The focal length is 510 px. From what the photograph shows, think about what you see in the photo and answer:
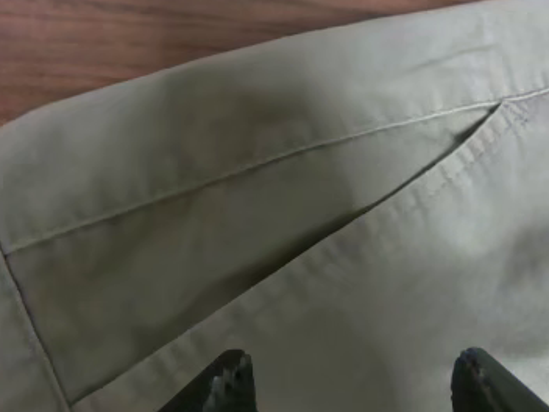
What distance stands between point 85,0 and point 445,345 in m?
0.156

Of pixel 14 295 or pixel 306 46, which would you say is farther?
pixel 306 46

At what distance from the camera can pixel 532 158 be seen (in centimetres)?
17.7

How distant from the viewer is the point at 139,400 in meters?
0.142

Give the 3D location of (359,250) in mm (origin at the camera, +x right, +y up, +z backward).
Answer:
(28, -14, -160)

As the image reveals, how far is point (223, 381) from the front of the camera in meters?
0.080

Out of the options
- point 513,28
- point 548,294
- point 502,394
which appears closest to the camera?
point 502,394

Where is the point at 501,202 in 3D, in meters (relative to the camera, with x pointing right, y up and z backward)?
(0.081, 0.001, -0.172)

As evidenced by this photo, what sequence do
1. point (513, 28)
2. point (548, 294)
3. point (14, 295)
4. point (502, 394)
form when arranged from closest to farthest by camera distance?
point (502, 394) → point (14, 295) → point (548, 294) → point (513, 28)

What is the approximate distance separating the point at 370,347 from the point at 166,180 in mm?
80

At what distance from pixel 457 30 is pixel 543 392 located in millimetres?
134

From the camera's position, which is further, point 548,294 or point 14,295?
point 548,294

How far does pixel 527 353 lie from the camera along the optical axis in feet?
0.532

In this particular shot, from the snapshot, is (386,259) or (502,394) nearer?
(502,394)

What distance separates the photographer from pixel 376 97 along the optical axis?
17.2 centimetres

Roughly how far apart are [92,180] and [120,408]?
6.2cm

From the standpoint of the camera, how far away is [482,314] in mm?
162

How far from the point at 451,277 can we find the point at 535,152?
2.40 inches

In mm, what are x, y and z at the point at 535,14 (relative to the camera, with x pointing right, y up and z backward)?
(106, 78, -189)

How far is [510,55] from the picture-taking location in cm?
18.5

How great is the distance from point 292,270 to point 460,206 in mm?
63

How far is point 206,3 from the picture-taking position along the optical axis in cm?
16.9

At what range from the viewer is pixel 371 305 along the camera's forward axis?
158mm
